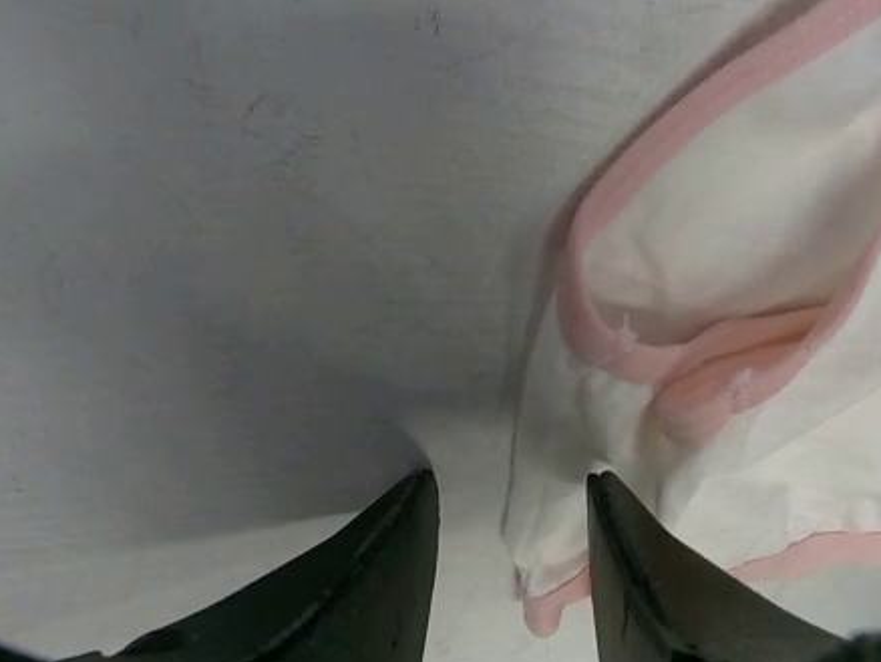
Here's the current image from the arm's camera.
Q1. If you faced the camera, which of your ears, left or right, would be farther from the pink edging @ (827, 550)? Answer in JSON.
A1. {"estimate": "right"}

Q2. Trimming the image upward from its lower edge, which of the small white pink-edged cloth brief @ (769, 322) or the pink edging @ (827, 550) is the last to be trimmed off? Answer in JSON.
A2. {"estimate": "the small white pink-edged cloth brief"}

Q3. Measuring in pixels up from the bottom edge of the photo, is the small white pink-edged cloth brief @ (769, 322) at a lesser height than the pink edging @ (827, 550)? Answer in JSON.
A3. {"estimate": "no"}

Q4. Which way should the small white pink-edged cloth brief @ (769, 322) slide to reach the farther side edge of the photo, left or right? Answer in JSON.
A4. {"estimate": "left"}

